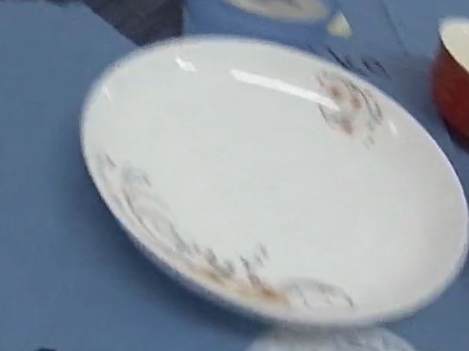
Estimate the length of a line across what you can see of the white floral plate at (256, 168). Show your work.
True size ~ 17.5 cm
Opposite edges: (90, 91), (456, 273)
Apparent size = sqrt((456 - 90)**2 + (273 - 91)**2) = 409 px
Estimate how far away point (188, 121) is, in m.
0.29
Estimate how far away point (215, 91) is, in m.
0.31
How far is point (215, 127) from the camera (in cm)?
30.1
